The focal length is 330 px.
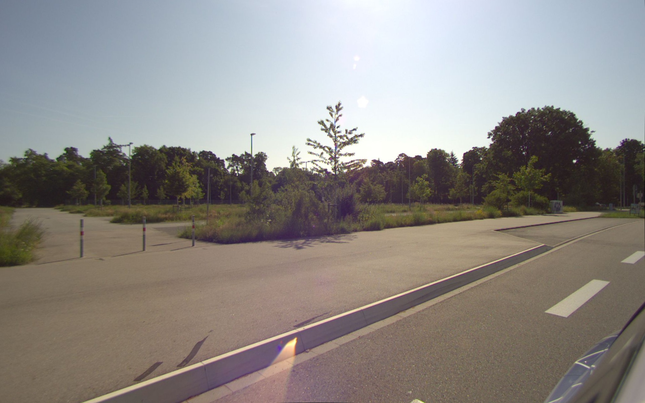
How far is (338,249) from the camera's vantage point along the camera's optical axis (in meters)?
9.47

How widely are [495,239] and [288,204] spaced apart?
8833mm

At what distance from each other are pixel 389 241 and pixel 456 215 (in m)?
14.2

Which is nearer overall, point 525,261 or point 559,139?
point 525,261

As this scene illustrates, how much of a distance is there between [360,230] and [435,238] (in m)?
4.69

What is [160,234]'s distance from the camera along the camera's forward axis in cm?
1551

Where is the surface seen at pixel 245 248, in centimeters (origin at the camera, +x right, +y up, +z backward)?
(-219, -147, -1010)

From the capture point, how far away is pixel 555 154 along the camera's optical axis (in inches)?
2446

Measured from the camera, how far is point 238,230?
11.8 metres

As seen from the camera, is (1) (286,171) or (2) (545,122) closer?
(1) (286,171)

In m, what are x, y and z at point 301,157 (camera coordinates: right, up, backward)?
(-1.97, 4.47, -38.32)

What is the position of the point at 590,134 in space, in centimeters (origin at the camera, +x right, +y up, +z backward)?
(4981, 1112, -6096)

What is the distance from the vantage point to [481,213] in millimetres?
26440

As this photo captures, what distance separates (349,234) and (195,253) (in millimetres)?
6774

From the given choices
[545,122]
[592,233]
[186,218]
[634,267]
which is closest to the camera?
[634,267]

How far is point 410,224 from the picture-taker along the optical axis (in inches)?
765

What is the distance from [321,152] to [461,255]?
31.5 feet

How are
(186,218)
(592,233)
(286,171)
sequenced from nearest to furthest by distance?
(592,233) → (186,218) → (286,171)

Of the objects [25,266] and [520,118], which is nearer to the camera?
[25,266]

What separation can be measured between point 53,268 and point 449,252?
899cm

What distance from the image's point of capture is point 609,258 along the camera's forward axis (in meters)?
8.60

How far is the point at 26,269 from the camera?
695cm

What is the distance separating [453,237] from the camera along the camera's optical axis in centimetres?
1256
